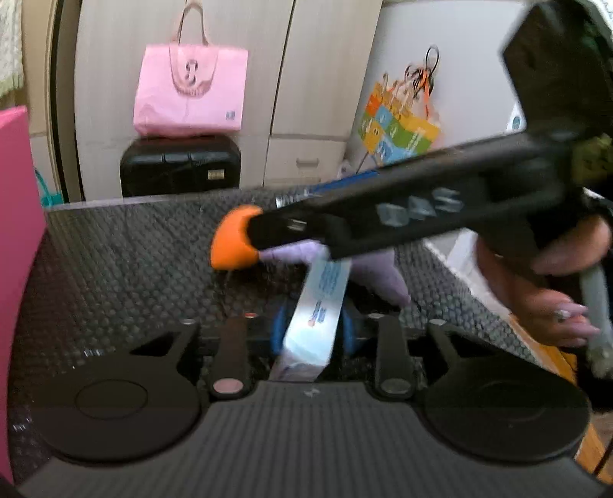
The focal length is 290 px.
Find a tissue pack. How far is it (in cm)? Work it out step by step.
Location: (320, 306)
Opposite edges: (294, 313), (337, 328)
Size in the image = √((337 − 294)² + (328 − 313)²) = 46 px
Actual size ≈ 1.8 cm
Depth = focal length × actual size ÷ size in the image = 290 × 1.8 ÷ 46 = 11.3 cm
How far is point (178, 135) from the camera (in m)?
0.712
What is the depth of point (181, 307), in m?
0.161
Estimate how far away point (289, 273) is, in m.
0.206
